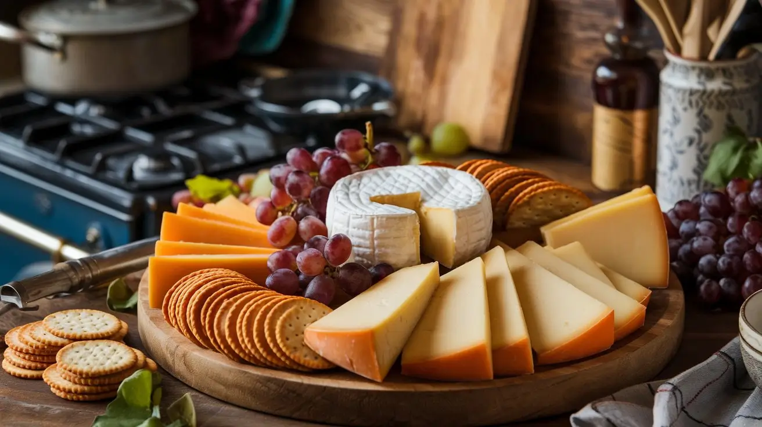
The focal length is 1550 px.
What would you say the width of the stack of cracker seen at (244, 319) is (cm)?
4.9

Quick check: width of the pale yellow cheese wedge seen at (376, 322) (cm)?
4.4

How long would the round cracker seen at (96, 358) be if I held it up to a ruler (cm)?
5.2

